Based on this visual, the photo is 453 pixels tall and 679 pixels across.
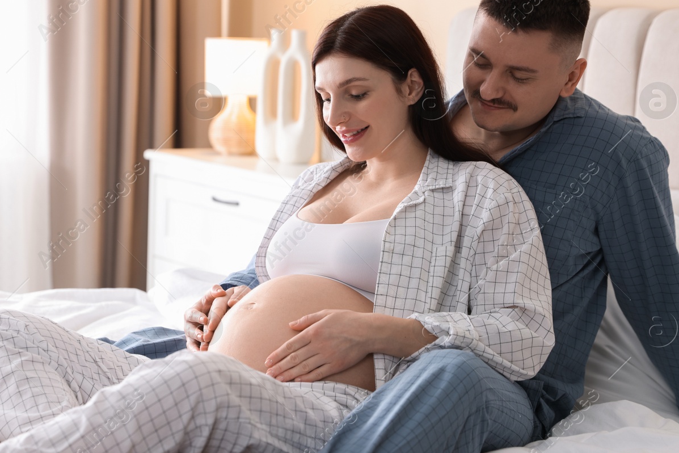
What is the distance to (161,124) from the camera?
333 cm

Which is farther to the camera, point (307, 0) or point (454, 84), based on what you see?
point (307, 0)

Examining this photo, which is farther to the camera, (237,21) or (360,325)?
(237,21)

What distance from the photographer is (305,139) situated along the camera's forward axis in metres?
2.81

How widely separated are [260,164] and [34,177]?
0.96 m

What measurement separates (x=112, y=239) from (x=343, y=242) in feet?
7.28

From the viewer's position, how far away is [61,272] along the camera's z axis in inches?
127

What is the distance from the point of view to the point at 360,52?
4.54 ft

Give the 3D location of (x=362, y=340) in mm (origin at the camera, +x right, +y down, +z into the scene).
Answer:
(35, 174, 1202)

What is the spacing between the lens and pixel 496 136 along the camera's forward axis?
5.22 ft

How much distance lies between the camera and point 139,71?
3299 millimetres

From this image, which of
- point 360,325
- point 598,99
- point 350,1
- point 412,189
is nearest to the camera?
point 360,325

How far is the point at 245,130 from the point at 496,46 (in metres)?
1.75

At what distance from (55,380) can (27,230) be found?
83.6 inches

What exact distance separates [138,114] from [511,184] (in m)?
2.32

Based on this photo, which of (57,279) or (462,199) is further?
(57,279)

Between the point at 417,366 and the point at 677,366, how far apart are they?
0.58m

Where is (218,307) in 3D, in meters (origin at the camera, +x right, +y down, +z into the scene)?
(-0.22, 0.15, 1.43)

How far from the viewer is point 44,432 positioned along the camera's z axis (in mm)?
940

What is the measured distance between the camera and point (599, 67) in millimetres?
2050

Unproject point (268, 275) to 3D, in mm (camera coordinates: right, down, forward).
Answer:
(-142, 97, 1566)

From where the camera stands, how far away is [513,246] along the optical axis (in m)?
1.29

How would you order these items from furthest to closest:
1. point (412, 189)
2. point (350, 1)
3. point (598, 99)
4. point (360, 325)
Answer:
point (350, 1) > point (598, 99) > point (412, 189) > point (360, 325)
